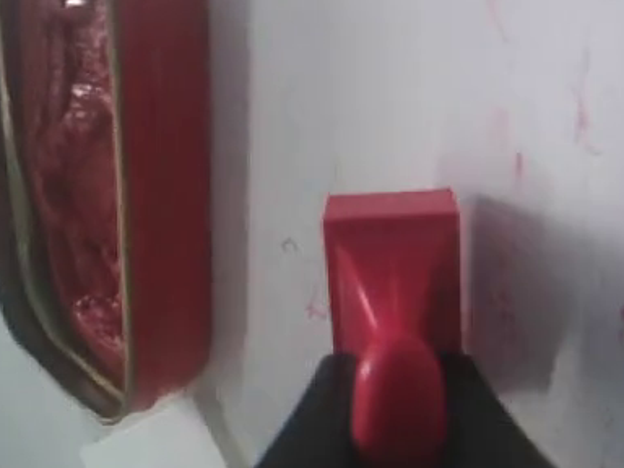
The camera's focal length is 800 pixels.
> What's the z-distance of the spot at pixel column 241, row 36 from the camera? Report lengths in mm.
That's 172 millimetres.
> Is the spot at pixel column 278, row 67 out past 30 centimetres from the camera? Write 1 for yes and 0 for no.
0
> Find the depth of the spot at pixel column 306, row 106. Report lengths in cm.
That's 16.0 centimetres.
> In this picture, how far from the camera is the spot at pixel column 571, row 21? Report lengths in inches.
It's about 4.4 inches away.
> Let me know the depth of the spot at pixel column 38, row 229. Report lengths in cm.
About 24.6 centimetres.
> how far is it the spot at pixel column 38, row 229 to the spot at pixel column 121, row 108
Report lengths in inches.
Roughly 3.4 inches.
